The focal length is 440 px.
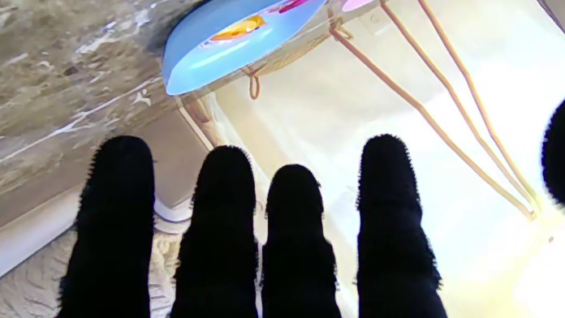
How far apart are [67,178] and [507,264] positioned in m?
0.64

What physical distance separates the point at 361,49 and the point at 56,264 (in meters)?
0.53

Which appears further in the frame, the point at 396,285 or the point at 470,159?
the point at 470,159

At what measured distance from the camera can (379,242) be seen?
0.357ft

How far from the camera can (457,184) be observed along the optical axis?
0.70 metres

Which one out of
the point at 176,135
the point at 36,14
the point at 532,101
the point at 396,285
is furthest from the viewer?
the point at 532,101

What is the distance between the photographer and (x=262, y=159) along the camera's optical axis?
0.64 metres

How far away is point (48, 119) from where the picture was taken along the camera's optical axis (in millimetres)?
328

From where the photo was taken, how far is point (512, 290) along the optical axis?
2.206 ft

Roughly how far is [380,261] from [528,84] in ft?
2.56

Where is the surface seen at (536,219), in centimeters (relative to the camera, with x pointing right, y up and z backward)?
(40.6, -9.6, -70.7)

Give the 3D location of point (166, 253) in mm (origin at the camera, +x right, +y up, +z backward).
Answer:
(-139, -113, -531)

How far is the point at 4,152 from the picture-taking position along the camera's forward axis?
348mm

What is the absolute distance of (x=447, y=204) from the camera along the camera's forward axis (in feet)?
2.26

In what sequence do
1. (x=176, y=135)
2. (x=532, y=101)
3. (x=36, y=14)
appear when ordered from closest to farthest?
(x=36, y=14) → (x=176, y=135) → (x=532, y=101)

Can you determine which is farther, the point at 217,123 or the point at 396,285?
the point at 217,123

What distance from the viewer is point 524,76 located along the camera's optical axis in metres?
0.76

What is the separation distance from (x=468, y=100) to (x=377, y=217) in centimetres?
69.1

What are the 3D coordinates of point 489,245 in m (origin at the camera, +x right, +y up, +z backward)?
(0.320, -0.133, -0.684)

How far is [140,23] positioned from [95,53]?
0.109 feet

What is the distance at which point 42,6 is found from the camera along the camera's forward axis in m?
0.19

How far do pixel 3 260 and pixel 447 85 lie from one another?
67.5cm

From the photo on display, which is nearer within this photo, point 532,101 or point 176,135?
point 176,135
